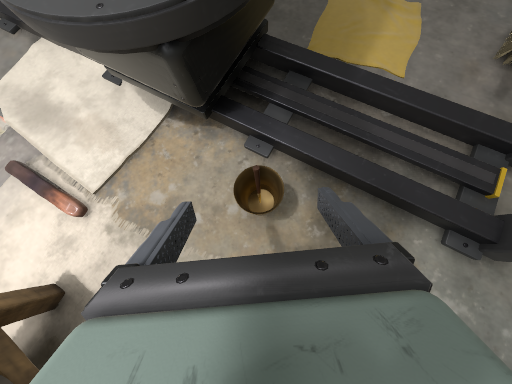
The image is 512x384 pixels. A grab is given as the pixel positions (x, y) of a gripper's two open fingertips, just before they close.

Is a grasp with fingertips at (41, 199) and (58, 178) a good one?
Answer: Yes

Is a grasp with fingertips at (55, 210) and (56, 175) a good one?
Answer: Yes

